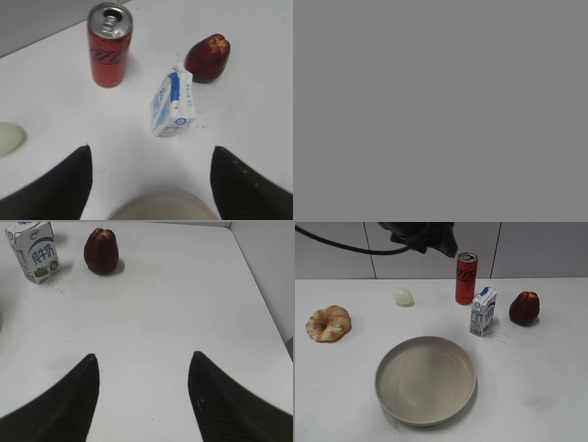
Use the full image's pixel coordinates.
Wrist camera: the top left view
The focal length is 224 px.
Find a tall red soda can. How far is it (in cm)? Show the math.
Location: (109, 45)
Edges: (89, 45), (129, 45)
Size in pixels = 129 - 89 = 40 px
Real size: about 5.3 cm
Depth = focal length * real size / size in pixels = 224 * 5.3 / 40 = 29.7 cm
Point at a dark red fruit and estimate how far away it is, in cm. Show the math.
Location: (207, 57)
Edges: (198, 42), (219, 75)
Size in pixels = sqrt((219 - 198)^2 + (75 - 42)^2) = 39 px
Real size: about 6.8 cm
Depth = focal length * real size / size in pixels = 224 * 6.8 / 39 = 39.1 cm
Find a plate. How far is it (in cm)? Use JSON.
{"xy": [164, 208], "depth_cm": 31.7}
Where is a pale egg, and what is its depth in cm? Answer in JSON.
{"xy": [8, 138], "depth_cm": 32.8}
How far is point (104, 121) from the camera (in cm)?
36.8
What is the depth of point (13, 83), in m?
0.356
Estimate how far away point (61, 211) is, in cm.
8.3
